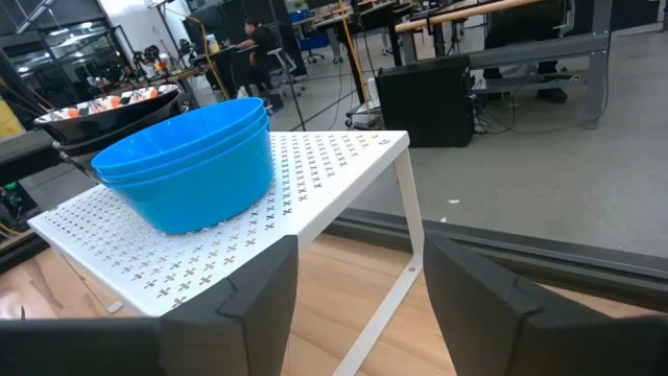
From the viewpoint, point (247, 38) is farther than point (241, 282) by approximately 168.8 in.
In camera coordinates, point (204, 77) has a depth of 219.4 in.
Between point (156, 28) and point (103, 227), the one that lies farther from the camera is point (156, 28).
Point (185, 119) is at a depth of 11.2 in.
Measured from the camera, point (47, 273) is 21.5 in away.
A straight line from point (185, 119) to point (103, 227) would be 4.4 in long.
